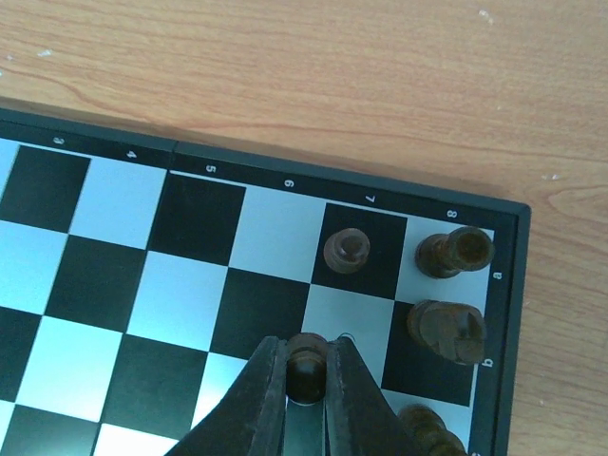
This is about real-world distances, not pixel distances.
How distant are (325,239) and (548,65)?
0.438 ft

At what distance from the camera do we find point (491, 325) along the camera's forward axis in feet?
0.44

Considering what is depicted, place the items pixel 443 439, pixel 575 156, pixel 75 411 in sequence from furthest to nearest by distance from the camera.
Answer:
1. pixel 575 156
2. pixel 75 411
3. pixel 443 439

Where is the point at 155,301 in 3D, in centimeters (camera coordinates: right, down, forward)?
(-5.6, 2.8, 13.8)

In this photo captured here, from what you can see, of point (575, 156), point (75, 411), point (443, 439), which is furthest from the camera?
point (575, 156)

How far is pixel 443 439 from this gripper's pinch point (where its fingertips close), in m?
0.05

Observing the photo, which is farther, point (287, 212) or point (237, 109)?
point (237, 109)

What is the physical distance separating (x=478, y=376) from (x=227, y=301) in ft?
0.31

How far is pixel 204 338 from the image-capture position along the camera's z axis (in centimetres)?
13.6

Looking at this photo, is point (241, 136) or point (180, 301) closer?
point (180, 301)

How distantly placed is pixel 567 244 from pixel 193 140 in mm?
168

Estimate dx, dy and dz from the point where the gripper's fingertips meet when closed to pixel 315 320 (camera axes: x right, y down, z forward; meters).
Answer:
(0.003, 0.000, 0.041)

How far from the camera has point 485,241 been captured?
109 mm

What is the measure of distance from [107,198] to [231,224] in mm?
51

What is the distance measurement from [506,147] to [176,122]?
0.15 metres

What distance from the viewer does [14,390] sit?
0.439 ft

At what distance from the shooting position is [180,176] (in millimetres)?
147

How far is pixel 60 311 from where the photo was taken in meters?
0.14

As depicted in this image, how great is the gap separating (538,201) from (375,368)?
100 millimetres

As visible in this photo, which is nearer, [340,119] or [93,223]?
[93,223]

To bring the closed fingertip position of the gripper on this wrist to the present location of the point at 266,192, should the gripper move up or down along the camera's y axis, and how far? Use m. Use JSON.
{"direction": "up", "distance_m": 0.047}

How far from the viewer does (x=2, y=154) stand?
150mm

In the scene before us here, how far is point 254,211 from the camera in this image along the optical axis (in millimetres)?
144

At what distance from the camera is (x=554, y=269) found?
0.15m

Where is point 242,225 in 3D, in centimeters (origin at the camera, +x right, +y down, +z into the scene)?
(-2.4, -0.1, 14.3)

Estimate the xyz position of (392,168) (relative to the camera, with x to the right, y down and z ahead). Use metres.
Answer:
(0.038, -0.026, 0.162)

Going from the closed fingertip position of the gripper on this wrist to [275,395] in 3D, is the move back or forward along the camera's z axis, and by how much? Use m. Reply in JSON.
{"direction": "back", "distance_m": 0.032}
